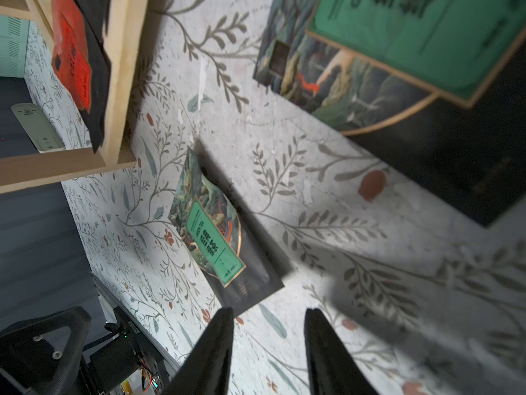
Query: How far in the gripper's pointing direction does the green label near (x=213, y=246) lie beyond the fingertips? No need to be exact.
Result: 47 millimetres ahead.
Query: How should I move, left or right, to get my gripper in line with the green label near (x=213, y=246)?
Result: I'd say left.
